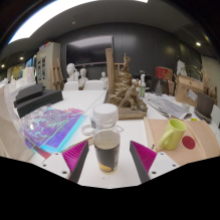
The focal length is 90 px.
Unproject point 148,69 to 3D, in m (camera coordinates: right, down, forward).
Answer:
(1.072, -1.125, 2.110)

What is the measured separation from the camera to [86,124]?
39.7 centimetres

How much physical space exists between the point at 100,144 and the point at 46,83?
10.083 feet

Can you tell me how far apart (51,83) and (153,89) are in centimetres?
284.4

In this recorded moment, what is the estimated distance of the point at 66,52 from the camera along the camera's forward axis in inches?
81.61

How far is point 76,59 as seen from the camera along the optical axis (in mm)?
2156

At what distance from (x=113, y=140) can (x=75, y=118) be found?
1.043ft

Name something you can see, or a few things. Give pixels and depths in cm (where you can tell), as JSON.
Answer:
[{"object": "light green cup", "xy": [174, 133], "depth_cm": 21.5}, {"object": "tan board", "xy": [188, 136]}, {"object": "white table", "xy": [133, 133], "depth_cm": 35.9}, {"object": "small red-shaded lamp", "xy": [161, 72], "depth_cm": 171.1}, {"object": "small bottle", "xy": [105, 138], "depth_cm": 13.9}]

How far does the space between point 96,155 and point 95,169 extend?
0.089 meters

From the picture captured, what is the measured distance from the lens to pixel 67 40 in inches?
76.22

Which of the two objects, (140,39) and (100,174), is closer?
(100,174)

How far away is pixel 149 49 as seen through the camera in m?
1.845

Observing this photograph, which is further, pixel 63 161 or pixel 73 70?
pixel 73 70

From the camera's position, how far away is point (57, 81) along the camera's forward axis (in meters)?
2.213

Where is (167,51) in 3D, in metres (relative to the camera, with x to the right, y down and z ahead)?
(1.727, -1.748, 1.725)

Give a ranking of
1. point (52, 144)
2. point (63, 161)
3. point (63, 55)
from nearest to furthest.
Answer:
point (63, 161)
point (52, 144)
point (63, 55)

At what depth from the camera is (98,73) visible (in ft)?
7.787

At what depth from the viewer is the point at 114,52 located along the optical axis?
2050 mm
